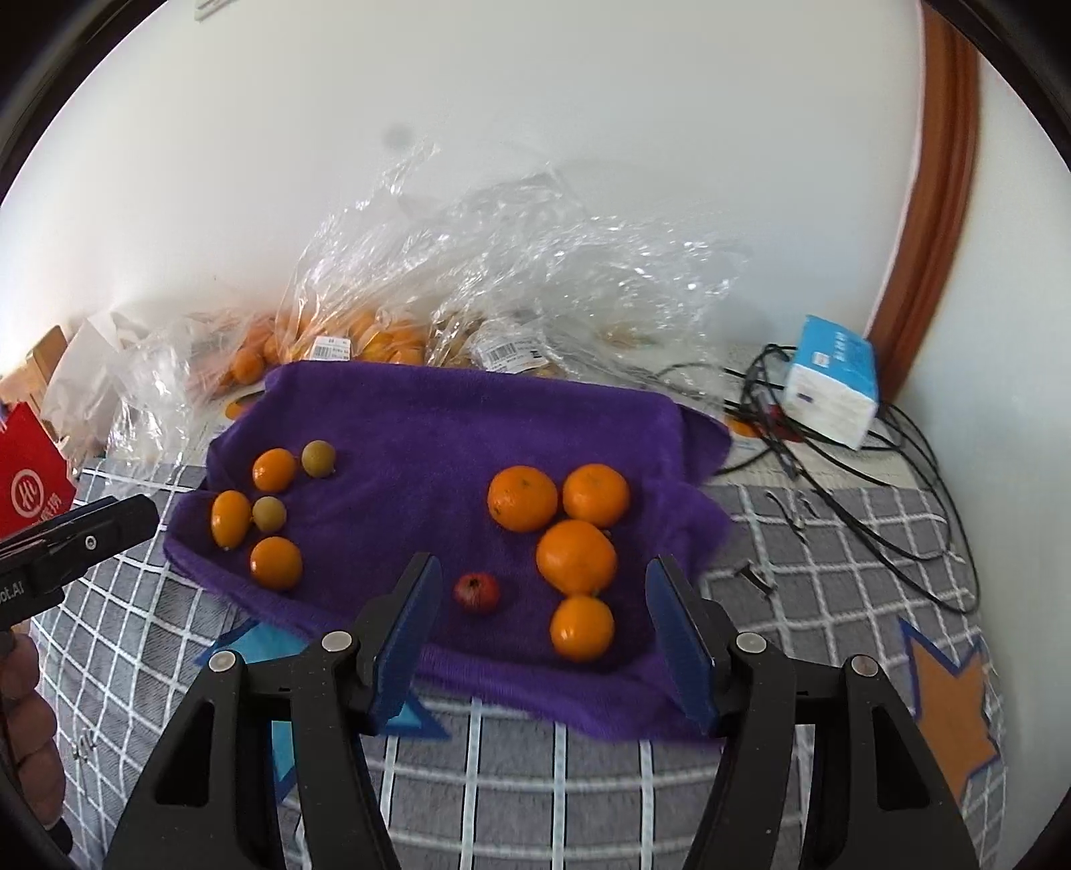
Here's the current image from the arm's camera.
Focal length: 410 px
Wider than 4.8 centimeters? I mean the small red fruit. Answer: no
